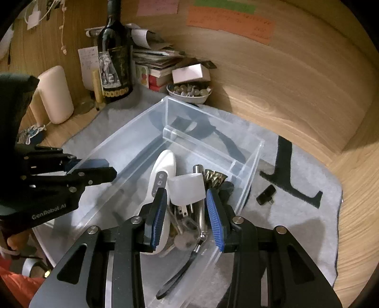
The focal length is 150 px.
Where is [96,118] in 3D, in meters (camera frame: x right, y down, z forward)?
(-0.199, -0.086, 0.275)

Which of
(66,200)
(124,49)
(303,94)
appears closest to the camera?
(66,200)

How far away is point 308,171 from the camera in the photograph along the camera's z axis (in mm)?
240

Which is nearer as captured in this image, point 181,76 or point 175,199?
point 175,199

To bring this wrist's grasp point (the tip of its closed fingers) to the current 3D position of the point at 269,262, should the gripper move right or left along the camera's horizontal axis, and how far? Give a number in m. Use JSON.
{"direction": "right", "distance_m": 0.042}

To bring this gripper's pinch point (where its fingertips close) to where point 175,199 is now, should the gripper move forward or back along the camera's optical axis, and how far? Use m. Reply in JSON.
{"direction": "forward", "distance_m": 0.020}

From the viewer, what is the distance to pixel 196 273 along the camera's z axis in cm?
13.1

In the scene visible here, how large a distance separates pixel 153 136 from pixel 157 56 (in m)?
0.173

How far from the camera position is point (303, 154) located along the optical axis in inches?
10.47

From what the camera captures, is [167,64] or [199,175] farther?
[167,64]

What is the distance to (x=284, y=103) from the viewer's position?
28.0cm

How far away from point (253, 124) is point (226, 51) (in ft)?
0.631

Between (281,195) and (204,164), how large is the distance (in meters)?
0.148

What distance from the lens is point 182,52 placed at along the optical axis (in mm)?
315

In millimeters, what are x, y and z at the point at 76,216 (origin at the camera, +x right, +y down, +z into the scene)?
(-153, 84, 151)

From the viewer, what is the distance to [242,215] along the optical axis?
18.5 cm

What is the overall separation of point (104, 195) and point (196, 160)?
15.3cm

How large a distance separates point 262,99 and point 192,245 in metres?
0.347

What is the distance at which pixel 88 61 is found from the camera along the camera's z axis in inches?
10.94

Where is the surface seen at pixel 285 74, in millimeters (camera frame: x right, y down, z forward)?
(226, -189, 235)

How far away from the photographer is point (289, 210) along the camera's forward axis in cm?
19.1

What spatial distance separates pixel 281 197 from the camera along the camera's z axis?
0.677ft

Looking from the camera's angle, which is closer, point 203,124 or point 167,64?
point 203,124

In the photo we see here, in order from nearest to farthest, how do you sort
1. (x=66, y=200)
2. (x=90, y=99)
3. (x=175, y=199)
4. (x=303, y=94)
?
(x=66, y=200) → (x=175, y=199) → (x=303, y=94) → (x=90, y=99)

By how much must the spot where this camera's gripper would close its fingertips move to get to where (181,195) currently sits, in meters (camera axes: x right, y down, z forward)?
(-0.006, 0.004, 0.021)

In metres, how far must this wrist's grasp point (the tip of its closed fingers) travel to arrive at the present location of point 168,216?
0.037

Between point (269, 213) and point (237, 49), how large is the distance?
344mm
